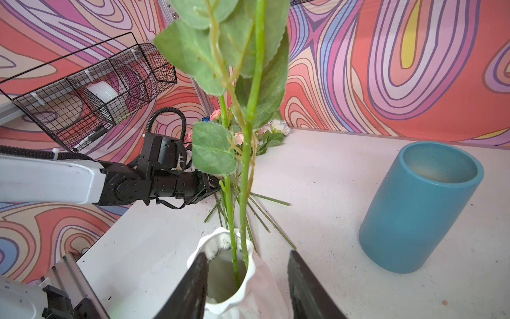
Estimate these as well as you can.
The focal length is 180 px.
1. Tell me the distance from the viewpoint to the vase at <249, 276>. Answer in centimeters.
Approx. 15.9 centimeters
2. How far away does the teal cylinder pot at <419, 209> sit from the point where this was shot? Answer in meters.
Approx. 0.218 meters
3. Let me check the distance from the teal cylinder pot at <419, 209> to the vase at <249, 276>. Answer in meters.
Approx. 0.222 meters
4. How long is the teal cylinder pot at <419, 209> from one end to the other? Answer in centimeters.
Approx. 22.0 centimeters
